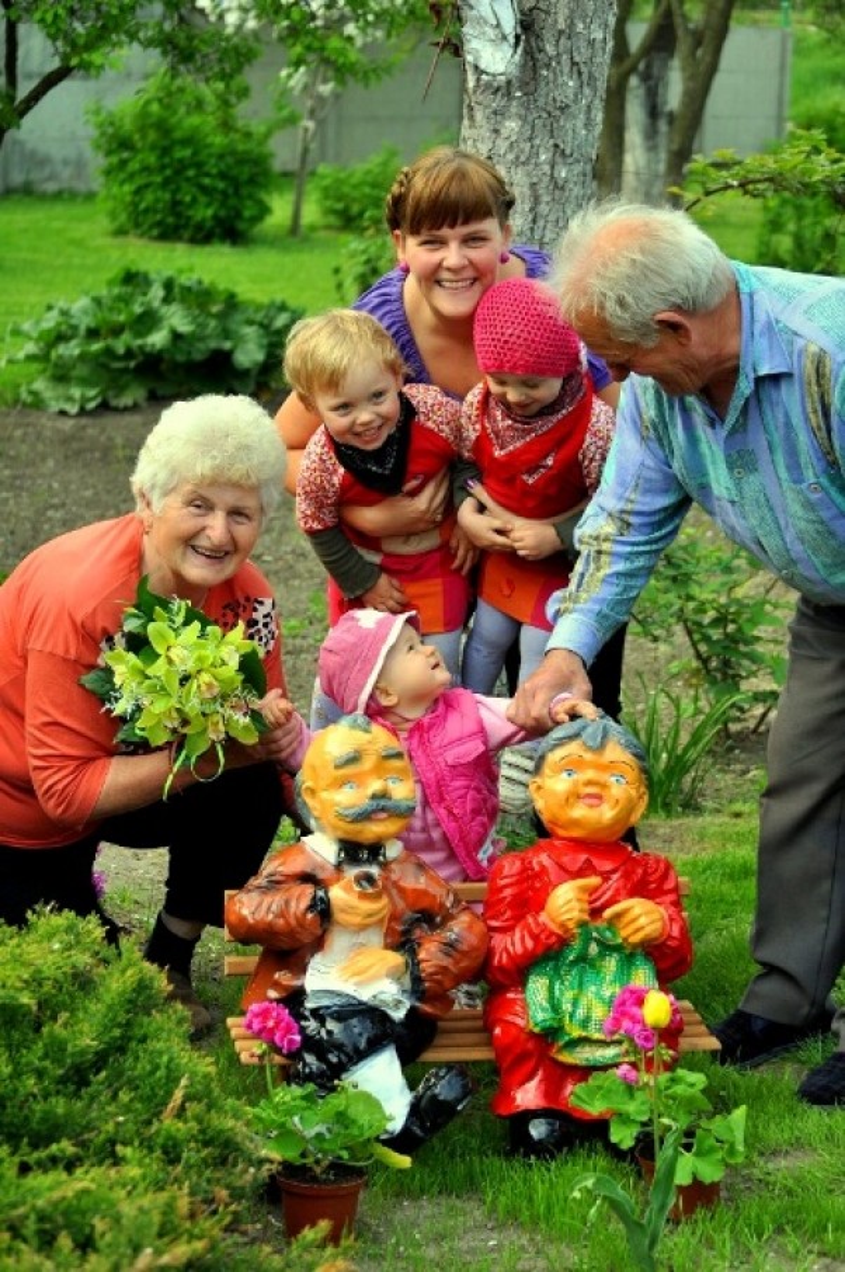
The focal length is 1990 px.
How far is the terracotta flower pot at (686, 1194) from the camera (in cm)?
382.0
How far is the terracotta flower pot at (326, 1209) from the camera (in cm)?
369.9
